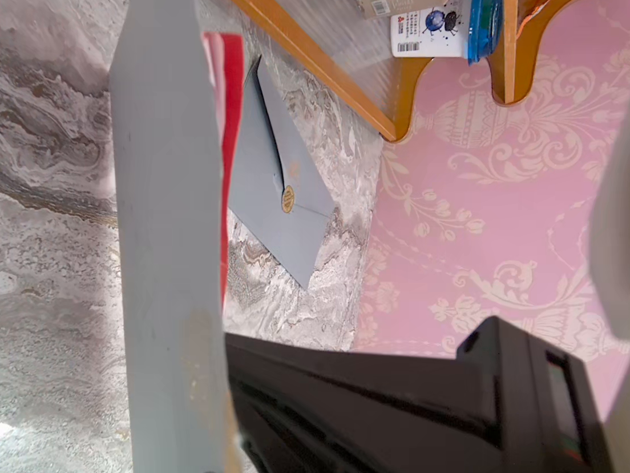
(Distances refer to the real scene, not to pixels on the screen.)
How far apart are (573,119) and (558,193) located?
3.69 inches

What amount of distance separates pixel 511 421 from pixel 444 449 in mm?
21

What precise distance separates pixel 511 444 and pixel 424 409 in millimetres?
18

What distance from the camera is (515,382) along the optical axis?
0.114 m

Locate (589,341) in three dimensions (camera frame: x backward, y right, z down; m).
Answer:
(-0.627, 0.363, 0.141)

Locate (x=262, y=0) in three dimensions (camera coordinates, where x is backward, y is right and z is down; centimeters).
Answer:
(-27.6, -3.9, -15.0)

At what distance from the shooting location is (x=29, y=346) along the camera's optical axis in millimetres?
159

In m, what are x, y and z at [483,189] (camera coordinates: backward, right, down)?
(-0.682, 0.245, -0.064)

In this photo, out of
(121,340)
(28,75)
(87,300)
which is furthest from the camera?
(121,340)

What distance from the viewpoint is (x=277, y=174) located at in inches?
14.33

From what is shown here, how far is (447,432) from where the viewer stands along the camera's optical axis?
0.095 m

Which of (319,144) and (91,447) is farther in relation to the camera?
(319,144)

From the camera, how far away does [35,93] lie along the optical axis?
155 mm

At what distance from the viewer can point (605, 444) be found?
0.366 ft

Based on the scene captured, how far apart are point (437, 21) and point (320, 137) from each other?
207mm

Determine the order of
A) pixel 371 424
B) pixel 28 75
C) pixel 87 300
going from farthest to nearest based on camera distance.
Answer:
pixel 87 300
pixel 28 75
pixel 371 424

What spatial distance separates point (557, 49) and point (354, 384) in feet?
2.259

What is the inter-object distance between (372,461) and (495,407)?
0.037 m

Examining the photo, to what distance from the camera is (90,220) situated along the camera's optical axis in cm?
18.7

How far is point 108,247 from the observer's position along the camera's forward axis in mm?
199

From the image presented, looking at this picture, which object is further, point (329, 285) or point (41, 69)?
point (329, 285)

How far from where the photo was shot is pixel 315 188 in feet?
1.456

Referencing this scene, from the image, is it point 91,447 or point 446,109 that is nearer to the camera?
point 91,447
